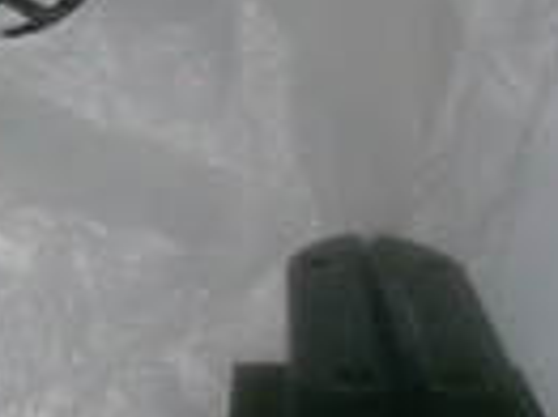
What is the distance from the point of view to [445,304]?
94 mm

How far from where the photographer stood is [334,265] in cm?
11.1

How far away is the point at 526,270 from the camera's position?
0.507ft

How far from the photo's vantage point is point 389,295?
0.097 metres

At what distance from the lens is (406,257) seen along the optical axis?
10.9cm

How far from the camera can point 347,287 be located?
10.3 centimetres
